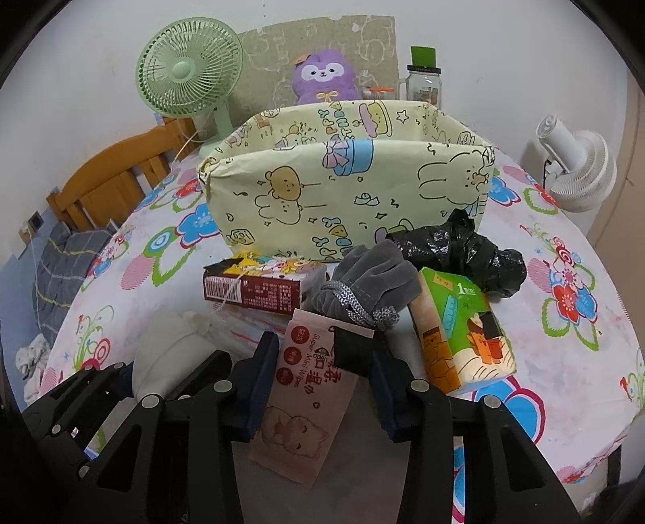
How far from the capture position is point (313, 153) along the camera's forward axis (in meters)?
0.126

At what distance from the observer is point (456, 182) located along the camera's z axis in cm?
13.0

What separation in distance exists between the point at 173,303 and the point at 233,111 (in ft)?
1.902

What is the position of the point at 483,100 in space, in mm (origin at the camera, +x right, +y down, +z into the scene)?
(450, -485, 445)

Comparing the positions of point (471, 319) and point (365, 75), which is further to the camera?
point (365, 75)

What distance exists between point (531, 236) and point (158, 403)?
317 millimetres

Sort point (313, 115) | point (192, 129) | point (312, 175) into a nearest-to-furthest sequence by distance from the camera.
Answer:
point (312, 175)
point (313, 115)
point (192, 129)

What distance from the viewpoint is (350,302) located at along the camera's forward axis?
0.122 meters

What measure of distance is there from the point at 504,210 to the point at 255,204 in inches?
10.39

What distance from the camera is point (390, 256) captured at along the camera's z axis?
13.2 centimetres

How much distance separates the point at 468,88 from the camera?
1.410 ft

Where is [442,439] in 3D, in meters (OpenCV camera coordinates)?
(0.033, 0.044, 0.050)

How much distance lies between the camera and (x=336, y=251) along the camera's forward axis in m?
0.186

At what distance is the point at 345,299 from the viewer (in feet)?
0.405

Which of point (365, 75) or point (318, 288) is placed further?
point (365, 75)

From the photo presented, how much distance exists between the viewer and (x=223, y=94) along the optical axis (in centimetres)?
35.1

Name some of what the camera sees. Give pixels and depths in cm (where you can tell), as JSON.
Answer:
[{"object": "dark red carton", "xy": [258, 288], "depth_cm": 13.7}, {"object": "pale yellow cartoon-print box", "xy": [346, 189], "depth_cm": 14.3}, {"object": "white fan", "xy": [575, 169]}, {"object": "black plastic bag", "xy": [463, 250], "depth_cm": 13.9}, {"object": "grey drawstring pouch", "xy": [363, 277], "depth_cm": 12.5}, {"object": "green-orange tissue pack", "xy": [463, 330], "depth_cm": 10.9}]

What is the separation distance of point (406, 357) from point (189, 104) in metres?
0.512
